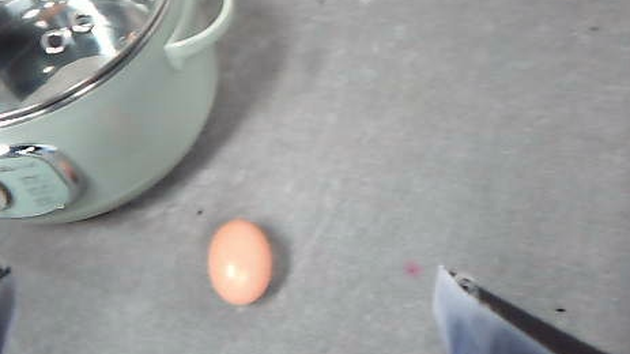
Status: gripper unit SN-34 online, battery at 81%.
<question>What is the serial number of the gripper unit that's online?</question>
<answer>The gripper unit's serial number is SN-34.</answer>
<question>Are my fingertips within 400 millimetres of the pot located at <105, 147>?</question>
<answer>Yes</answer>
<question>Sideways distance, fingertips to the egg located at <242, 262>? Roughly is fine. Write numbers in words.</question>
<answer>Right: three millimetres</answer>
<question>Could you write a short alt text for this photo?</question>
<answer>A single egg beside a pale green pot on a grey surface.</answer>
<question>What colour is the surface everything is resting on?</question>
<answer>Grey</answer>
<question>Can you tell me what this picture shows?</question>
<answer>A brown egg lies on a grey surface near a pale green cooking pot with a clear lid, with parts of the gripper at the lower edges.</answer>
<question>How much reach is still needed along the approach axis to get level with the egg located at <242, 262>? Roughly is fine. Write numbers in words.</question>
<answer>Two hundred thirty-three millimetres</answer>
